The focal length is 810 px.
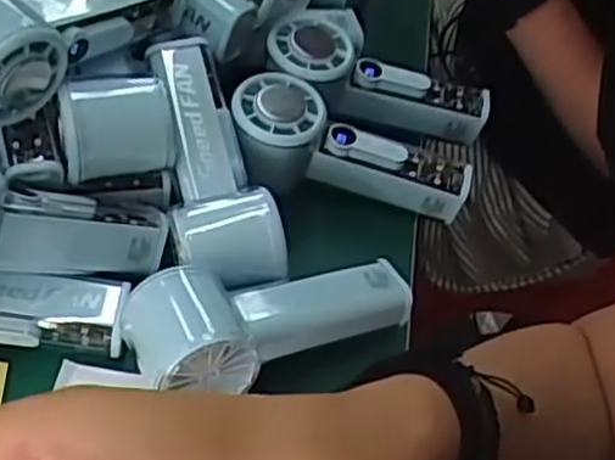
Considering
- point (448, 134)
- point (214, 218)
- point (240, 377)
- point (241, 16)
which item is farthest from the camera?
point (448, 134)

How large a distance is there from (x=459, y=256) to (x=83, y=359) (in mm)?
484

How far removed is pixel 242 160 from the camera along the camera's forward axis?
483 mm

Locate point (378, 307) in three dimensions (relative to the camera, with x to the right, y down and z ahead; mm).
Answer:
(39, 43, 449)

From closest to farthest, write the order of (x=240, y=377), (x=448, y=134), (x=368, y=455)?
(x=368, y=455), (x=240, y=377), (x=448, y=134)

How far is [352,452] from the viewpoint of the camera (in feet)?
0.656

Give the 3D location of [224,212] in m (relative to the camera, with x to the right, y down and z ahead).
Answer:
(-0.047, -0.010, 0.459)

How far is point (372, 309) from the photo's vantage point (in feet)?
1.471

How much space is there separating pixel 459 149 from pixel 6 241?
310mm

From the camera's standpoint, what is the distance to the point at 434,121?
564 millimetres

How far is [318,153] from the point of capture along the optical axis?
506 mm

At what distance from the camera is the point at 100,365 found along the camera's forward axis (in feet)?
1.430

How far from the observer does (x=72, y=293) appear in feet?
1.461

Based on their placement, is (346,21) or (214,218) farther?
(346,21)

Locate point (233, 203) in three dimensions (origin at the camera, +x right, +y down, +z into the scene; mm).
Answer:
(-42, -15, 462)

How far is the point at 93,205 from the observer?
0.441 meters

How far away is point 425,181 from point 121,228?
0.627 feet

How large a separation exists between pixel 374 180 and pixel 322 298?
0.104 m

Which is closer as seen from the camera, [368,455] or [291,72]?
[368,455]

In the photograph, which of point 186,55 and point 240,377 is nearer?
point 240,377

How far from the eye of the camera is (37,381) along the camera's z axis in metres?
0.438

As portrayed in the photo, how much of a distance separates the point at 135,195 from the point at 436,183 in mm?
187

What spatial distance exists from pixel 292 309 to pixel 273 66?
0.174m
